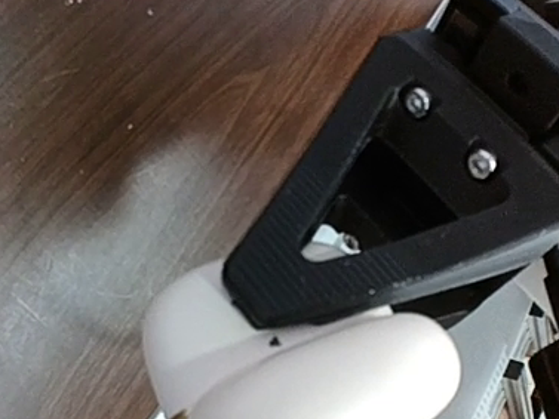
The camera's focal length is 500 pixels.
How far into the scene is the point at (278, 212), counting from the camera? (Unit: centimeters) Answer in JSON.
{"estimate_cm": 10.0}
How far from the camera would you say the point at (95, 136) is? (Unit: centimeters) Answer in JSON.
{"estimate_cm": 22.2}
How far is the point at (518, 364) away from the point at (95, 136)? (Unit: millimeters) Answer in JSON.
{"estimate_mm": 671}
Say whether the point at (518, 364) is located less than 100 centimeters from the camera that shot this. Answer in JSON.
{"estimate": true}
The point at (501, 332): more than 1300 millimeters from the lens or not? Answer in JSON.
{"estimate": false}
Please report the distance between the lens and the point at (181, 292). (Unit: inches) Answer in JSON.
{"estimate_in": 3.8}
